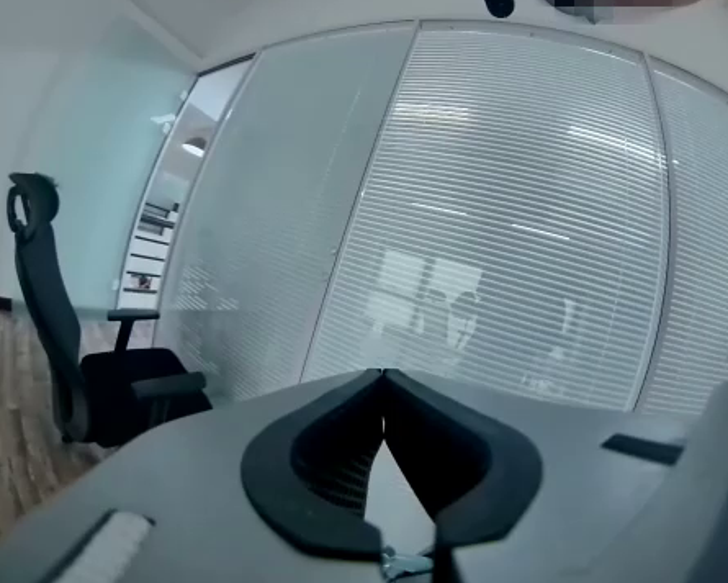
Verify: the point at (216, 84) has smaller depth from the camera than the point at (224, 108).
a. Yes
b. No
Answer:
b.
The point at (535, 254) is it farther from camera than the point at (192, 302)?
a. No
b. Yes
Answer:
a.
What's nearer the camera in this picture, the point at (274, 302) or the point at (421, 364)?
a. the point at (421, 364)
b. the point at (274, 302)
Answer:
a.
